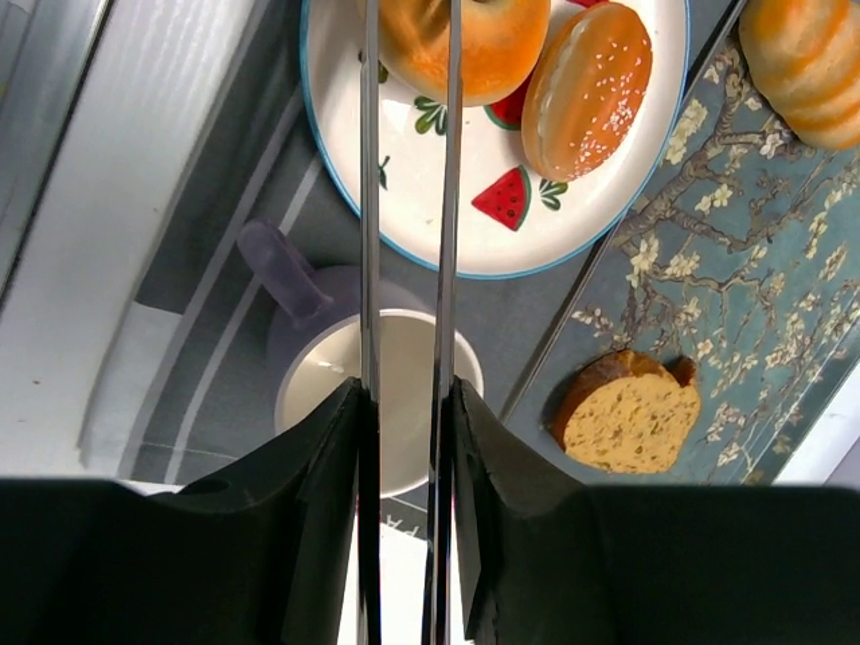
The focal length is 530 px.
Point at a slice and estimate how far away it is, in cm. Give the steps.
Position in the image: (628, 413)
Edge pixels: (618, 472), (636, 353)
Apparent size = sqrt((636 - 618)^2 + (472 - 353)^2) = 120 px
Actual size: about 8.7 cm
Distance from the camera = focal length * actual size / apparent size = 530 * 8.7 / 120 = 38.4 cm
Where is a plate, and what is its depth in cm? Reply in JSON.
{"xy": [566, 215], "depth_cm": 30.3}
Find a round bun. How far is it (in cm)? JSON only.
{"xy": [593, 73], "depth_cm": 23.5}
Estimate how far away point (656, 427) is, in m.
0.375
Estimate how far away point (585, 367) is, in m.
0.362
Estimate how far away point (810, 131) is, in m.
0.329
